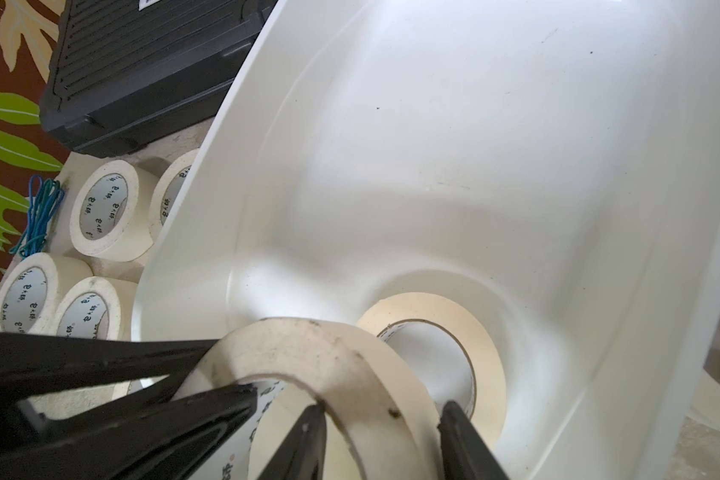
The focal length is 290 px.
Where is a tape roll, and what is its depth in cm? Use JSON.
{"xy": [109, 214], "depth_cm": 38.4}
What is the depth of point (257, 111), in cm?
25.9
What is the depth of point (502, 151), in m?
0.255
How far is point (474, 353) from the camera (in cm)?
19.3
